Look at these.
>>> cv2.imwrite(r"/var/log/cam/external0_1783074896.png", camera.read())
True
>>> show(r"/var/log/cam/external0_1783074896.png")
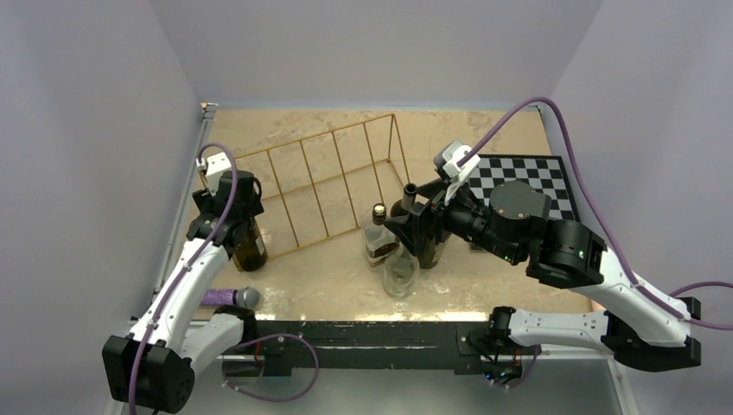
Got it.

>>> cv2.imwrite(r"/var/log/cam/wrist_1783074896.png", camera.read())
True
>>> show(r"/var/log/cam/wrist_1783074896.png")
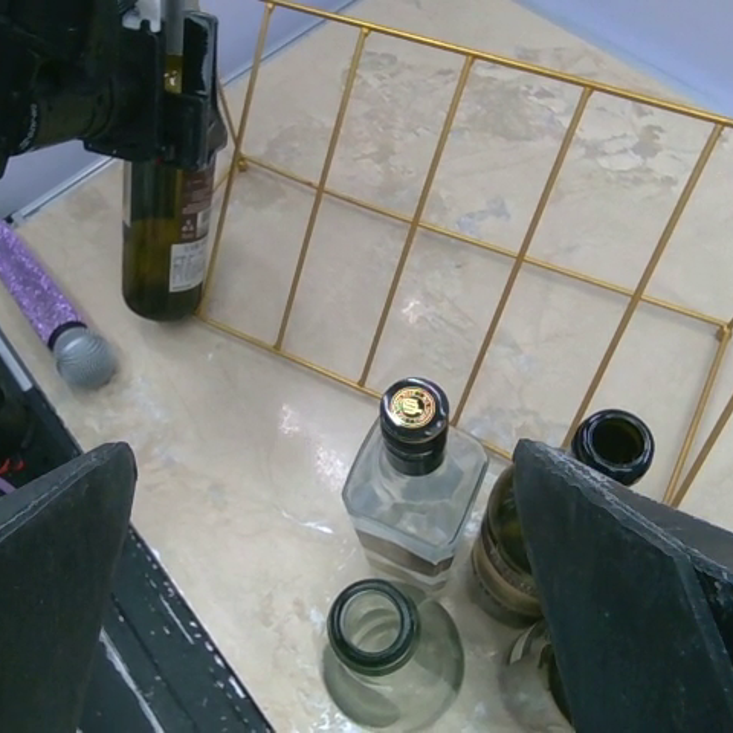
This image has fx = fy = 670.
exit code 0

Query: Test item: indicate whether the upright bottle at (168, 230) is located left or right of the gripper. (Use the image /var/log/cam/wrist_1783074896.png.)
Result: left
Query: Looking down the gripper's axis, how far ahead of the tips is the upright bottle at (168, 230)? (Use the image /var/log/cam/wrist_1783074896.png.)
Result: 381 millimeters
